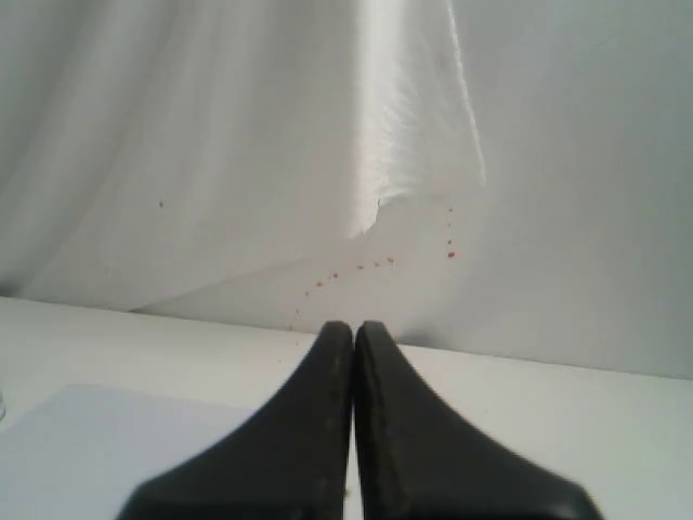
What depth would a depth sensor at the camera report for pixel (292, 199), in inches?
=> Pixel (292, 199) sits about 27.2 inches away.
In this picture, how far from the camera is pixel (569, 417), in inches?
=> Somewhere near 22.9 inches.
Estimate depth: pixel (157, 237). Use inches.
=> Depth: 30.2 inches.
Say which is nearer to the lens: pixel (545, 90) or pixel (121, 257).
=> Pixel (545, 90).
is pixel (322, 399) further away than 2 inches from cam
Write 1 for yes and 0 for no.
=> 1
